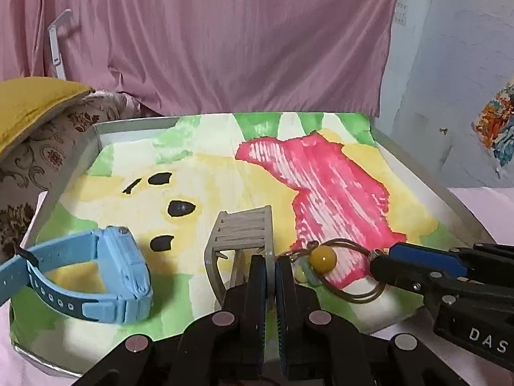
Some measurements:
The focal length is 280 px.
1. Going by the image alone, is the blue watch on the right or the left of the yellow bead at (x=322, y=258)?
Left.
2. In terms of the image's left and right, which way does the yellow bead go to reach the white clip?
Left.
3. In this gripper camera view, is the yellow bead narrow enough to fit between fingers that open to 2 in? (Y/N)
Y.
